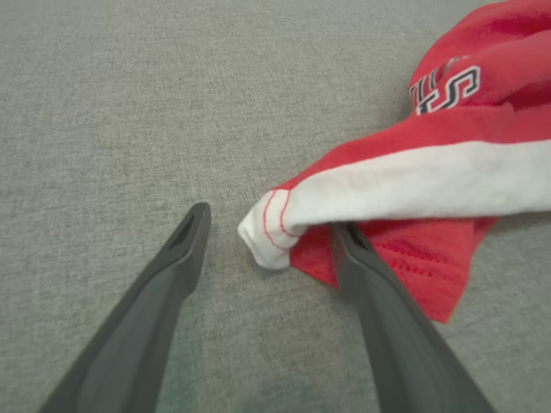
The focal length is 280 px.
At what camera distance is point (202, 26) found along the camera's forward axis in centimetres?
19.0

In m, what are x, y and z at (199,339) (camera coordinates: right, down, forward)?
(-0.025, 0.043, 0.091)

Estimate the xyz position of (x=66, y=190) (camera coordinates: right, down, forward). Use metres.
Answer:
(-0.086, -0.006, 0.109)

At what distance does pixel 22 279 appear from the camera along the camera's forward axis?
0.091m

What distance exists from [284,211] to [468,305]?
82 millimetres

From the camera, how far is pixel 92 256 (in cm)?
9.8

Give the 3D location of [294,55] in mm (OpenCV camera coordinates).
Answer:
(12, -97, 178)

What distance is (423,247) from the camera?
0.295 ft

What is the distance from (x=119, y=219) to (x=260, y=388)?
78 mm

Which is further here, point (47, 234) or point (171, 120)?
point (171, 120)

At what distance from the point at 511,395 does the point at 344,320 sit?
0.063 meters

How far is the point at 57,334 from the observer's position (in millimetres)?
85

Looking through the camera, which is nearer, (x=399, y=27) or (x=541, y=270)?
(x=541, y=270)

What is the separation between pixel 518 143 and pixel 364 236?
73mm

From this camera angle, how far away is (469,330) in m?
0.105

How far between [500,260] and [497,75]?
0.241ft

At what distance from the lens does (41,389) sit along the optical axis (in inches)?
3.07

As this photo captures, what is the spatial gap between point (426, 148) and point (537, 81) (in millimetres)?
64

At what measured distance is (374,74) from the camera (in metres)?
0.174

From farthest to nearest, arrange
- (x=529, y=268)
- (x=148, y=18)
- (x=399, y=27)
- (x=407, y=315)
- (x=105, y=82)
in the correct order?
(x=399, y=27) > (x=148, y=18) > (x=105, y=82) > (x=529, y=268) > (x=407, y=315)

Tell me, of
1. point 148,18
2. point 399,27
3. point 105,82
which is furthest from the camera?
point 399,27

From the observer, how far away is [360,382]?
0.092 meters

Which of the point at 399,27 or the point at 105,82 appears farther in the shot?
the point at 399,27
